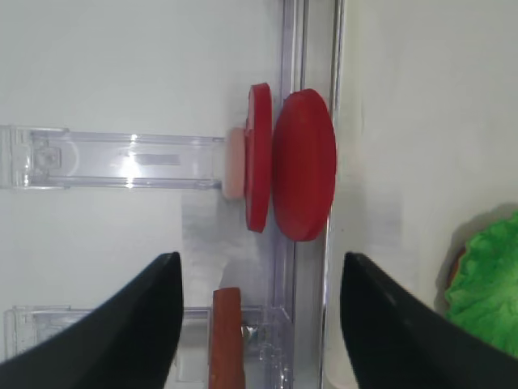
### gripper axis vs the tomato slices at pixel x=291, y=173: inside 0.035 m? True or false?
true

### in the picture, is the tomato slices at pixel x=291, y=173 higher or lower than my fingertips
In the picture, the tomato slices at pixel x=291, y=173 appears higher than the fingertips.

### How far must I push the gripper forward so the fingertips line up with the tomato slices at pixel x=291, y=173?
Close to 8.6 cm.

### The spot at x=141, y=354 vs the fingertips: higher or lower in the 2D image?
In the 2D image, the spot at x=141, y=354 appears lower than the fingertips.

